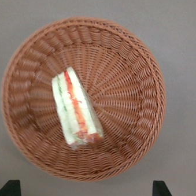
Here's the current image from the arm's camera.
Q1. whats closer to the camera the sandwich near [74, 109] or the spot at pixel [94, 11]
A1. sandwich near [74, 109]

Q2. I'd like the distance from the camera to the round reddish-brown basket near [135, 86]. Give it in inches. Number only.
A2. 17.2

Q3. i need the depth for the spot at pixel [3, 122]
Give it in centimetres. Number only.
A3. 46.2

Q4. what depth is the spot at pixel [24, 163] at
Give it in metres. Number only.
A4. 0.467

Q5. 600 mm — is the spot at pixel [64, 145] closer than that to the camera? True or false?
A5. True.

